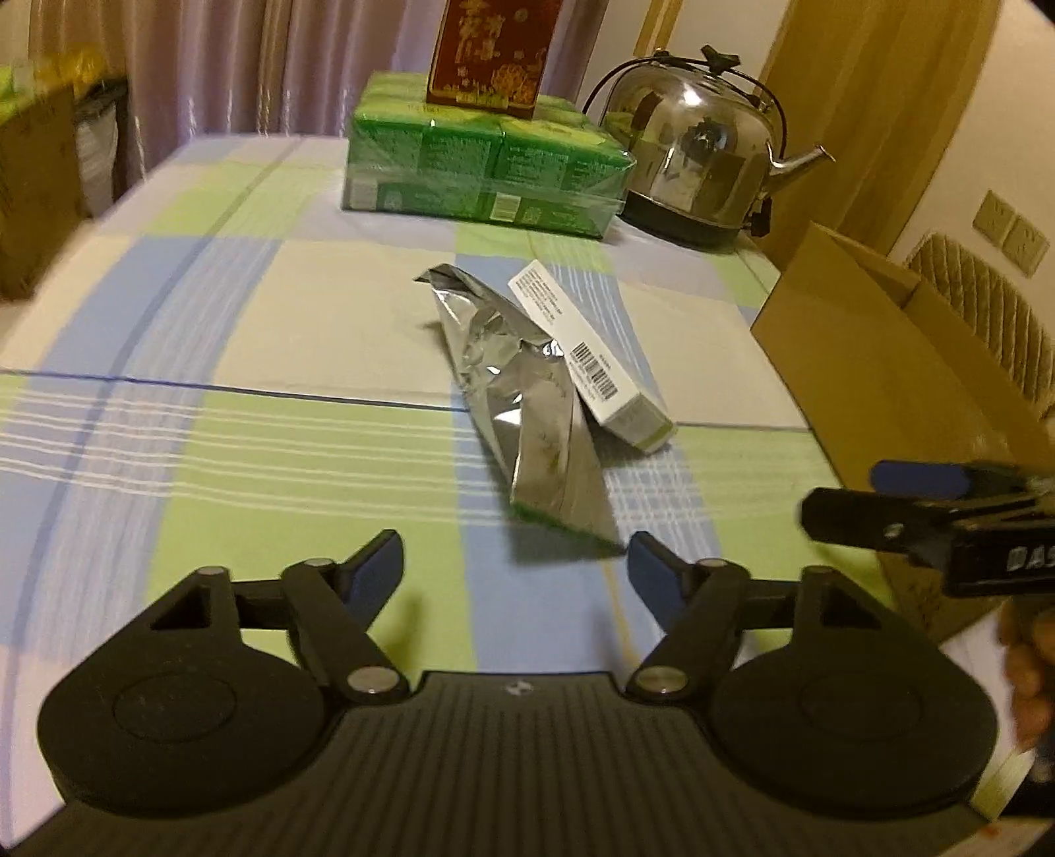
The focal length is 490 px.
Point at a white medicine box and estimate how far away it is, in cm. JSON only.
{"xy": [586, 356], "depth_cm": 25.3}
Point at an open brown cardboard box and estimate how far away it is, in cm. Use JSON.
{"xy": [889, 368], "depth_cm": 27.4}
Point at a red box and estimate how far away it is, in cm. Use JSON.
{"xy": [491, 52], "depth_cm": 35.4}
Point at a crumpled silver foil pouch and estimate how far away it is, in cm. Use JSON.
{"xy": [520, 395], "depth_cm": 21.3}
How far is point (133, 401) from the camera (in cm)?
21.8
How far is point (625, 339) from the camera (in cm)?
36.8
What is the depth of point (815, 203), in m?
0.69
